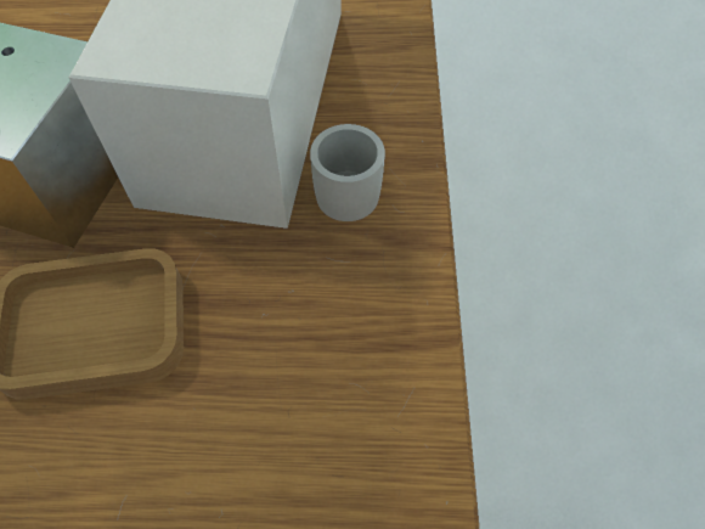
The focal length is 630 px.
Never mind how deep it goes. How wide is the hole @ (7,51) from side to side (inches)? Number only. 0.2
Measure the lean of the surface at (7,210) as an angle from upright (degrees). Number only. 0
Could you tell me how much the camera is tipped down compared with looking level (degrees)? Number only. 61
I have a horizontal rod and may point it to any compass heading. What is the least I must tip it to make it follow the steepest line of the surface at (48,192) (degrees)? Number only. 90
